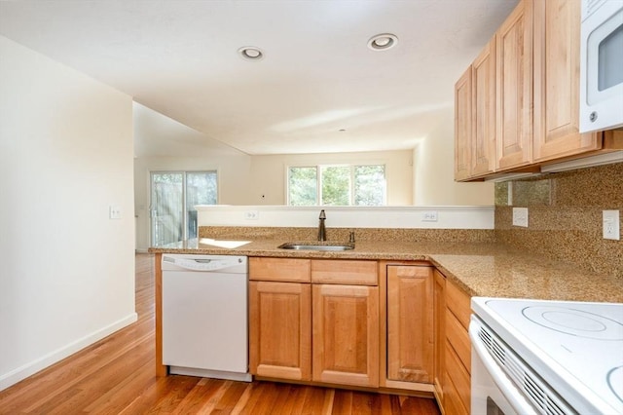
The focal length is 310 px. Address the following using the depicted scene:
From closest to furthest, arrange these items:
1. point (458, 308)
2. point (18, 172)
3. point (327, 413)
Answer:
1. point (458, 308)
2. point (327, 413)
3. point (18, 172)

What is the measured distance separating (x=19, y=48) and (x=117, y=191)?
1.23m

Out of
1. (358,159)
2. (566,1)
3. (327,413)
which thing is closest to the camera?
(566,1)

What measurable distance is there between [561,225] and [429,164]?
318 centimetres

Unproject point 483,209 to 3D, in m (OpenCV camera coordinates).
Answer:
(1.24, 0.02, 2.24)

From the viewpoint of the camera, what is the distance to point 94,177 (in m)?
2.64

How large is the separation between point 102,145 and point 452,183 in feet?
11.7

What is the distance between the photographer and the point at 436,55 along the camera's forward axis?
2.16 metres

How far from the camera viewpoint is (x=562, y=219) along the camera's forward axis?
4.94 feet

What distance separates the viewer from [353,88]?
275 cm

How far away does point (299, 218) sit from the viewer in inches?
99.3

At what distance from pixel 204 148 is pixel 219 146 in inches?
16.5

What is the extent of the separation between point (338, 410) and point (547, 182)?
1681mm

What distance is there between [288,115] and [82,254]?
2.43 metres

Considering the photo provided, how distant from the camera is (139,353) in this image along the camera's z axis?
7.98 feet

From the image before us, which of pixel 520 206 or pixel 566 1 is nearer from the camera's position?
pixel 566 1

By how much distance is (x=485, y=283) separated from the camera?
46.8 inches

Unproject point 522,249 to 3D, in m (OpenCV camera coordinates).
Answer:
(1.27, 0.25, 1.86)

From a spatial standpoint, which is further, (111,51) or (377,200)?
(377,200)

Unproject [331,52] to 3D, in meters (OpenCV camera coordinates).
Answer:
(0.14, -1.06, 2.11)

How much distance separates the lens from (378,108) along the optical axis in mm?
3350

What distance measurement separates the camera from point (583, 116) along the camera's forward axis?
2.73 feet

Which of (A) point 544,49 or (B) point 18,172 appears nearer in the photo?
(A) point 544,49
